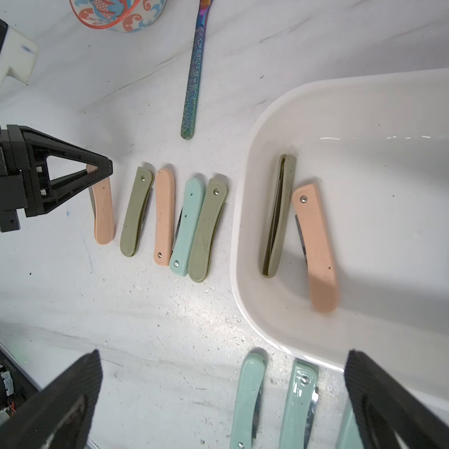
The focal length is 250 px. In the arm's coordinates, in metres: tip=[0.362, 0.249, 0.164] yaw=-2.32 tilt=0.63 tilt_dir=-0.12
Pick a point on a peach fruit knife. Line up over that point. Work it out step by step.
Peach fruit knife: pixel (104, 214)
Spot straight below the gripper: (287, 290)
Gap right in the picture ≈ -0.225 m
Gap up in the picture ≈ 0.068 m
Picture right, in the arm's axes = (cos(yaw), sin(yaw)) = (cos(-2.32), sin(-2.32)) = (-0.681, -0.732)
Picture up, in the arm's axes = (-sin(yaw), cos(yaw)) = (0.732, -0.681)
Move = gap right · picture right + gap up · picture up = -0.225 · (-0.681, -0.732) + 0.068 · (0.732, -0.681) = (0.203, 0.118) m
Goal = tip + move = (0.362, 0.249) + (0.203, 0.118) = (0.565, 0.367) m
Distance to move = √(0.203² + 0.118²) = 0.235 m
Lined up already (within 0.02 m)? 0.235 ≥ 0.02, so no
